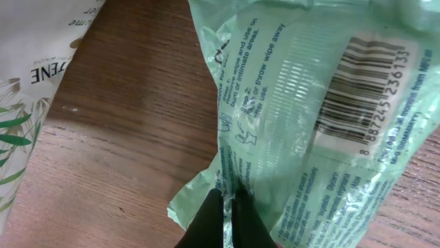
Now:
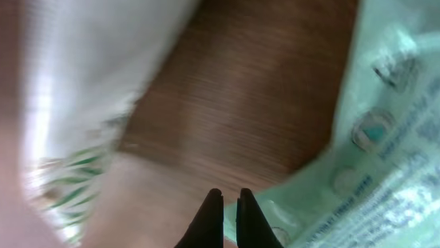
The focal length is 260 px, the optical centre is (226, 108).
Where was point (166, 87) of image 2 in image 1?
[118, 26]
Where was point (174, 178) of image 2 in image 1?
[130, 150]
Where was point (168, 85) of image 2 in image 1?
[121, 22]
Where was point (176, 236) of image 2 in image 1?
[133, 220]
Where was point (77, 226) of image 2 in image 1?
out of view
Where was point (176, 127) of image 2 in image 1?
[132, 82]
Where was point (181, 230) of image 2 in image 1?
[140, 212]
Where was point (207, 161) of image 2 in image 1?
[173, 124]
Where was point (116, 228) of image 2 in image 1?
[55, 218]
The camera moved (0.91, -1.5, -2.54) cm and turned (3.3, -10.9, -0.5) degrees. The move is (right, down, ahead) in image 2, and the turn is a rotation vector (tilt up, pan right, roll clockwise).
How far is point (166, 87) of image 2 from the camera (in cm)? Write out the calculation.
In image 1: (118, 26)
Lens distortion: small
Without the rotation = (118, 26) rotated by (-3.3, 10.9, 0.5) degrees = (174, 46)
Disparity in y = 46 - 87 = -41 px
Pixels from centre = 46 - 108 = -62 px
Depth = (focal length * move down - pixels from centre * move ahead) / disparity = (260 * (-1.5) - (-62) * (-2.54)) / (-41) = (-390 - 157.48) / (-41) = -547.48 / (-41) = 13.4 cm
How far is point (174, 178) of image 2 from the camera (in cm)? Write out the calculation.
In image 1: (130, 150)
Lens distortion: small
Without the rotation = (130, 150) rotated by (-3.3, 10.9, 0.5) degrees = (182, 162)
Disparity in y = 162 - 178 = -16 px
Pixels from centre = 162 - 108 = 54 px
Depth = (focal length * move down - pixels from centre * move ahead) / disparity = (260 * (-1.5) - 54 * (-2.54)) / (-16) = (-390 - (-137.16)) / (-16) = -252.84 / (-16) = 15.8 cm
